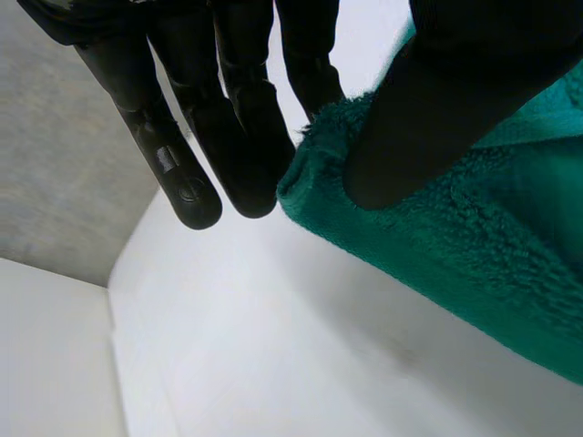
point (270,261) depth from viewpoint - 32.8 cm.
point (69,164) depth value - 58.3 cm.
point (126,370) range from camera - 45.4 cm.
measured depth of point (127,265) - 62.4 cm.
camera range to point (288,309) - 28.5 cm.
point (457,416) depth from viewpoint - 17.5 cm.
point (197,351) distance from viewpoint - 35.1 cm.
